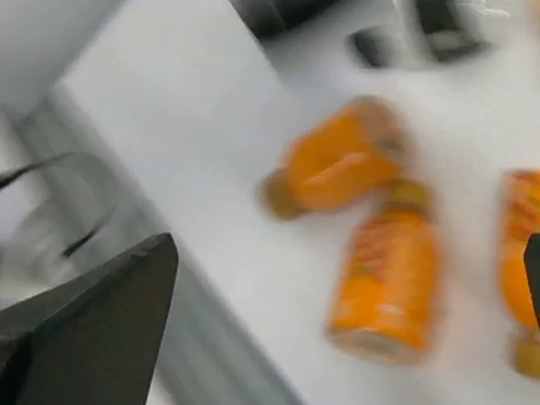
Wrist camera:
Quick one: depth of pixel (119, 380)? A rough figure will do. About 12 cm.
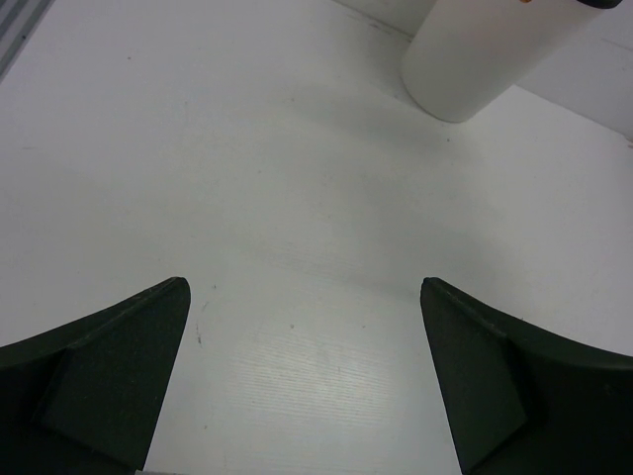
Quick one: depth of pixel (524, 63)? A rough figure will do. About 51 cm.
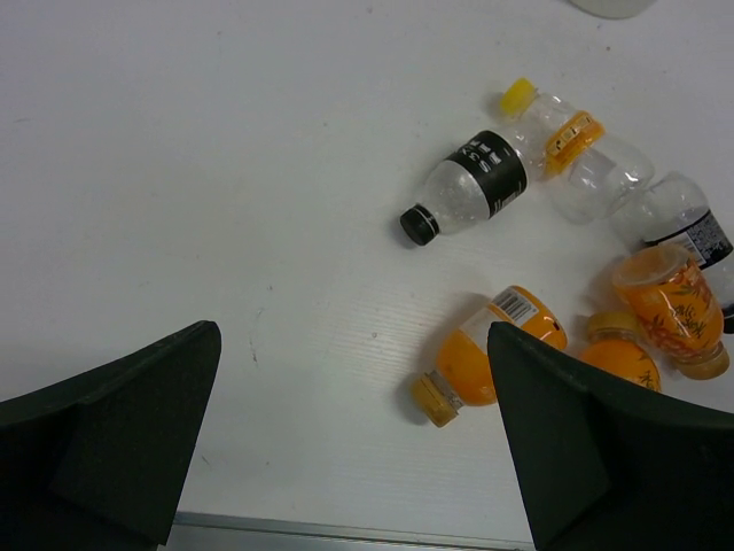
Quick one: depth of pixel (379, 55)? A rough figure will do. About 41 cm.
